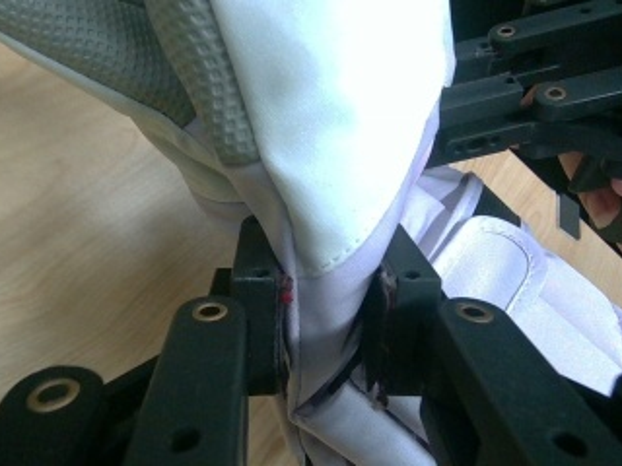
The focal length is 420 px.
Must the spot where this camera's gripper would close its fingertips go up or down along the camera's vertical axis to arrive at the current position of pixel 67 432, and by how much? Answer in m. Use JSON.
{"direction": "down", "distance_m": 0.017}

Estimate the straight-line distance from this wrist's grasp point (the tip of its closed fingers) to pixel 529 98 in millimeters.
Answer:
81

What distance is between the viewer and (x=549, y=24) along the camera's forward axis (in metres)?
0.141

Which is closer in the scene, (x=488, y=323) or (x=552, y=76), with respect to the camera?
(x=488, y=323)

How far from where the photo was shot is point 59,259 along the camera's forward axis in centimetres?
17.7

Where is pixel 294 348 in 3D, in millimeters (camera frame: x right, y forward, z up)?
(-4, 87, -24)

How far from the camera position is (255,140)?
0.067 metres

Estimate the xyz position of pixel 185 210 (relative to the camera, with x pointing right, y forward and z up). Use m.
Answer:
(-0.066, 0.216, 0.012)

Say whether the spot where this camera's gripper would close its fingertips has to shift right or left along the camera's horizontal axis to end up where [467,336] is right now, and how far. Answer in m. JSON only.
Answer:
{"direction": "right", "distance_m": 0.023}

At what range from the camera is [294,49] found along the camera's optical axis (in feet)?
0.202

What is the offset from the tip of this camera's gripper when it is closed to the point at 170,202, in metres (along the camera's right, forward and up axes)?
(-0.074, 0.100, 0.023)

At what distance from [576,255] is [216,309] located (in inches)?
14.58

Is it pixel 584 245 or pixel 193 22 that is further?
pixel 584 245

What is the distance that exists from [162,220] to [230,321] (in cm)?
15.4

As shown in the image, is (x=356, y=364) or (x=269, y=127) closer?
(x=269, y=127)

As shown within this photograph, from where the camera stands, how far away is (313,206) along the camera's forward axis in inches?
2.80

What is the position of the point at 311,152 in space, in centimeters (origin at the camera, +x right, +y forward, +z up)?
(0.0, 6.8, 1.3)

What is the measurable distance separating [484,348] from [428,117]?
0.150 feet

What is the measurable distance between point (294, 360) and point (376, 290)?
0.023 metres

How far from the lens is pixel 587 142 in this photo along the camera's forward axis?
0.119m

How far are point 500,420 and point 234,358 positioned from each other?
0.035 m

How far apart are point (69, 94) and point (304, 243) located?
206mm

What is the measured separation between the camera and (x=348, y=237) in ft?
0.246

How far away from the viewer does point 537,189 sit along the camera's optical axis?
0.380m

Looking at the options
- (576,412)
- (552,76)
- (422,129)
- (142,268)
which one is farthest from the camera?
(142,268)

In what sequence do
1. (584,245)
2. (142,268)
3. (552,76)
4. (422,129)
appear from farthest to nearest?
(584,245) > (142,268) > (552,76) > (422,129)

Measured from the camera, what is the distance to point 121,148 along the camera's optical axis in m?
0.216
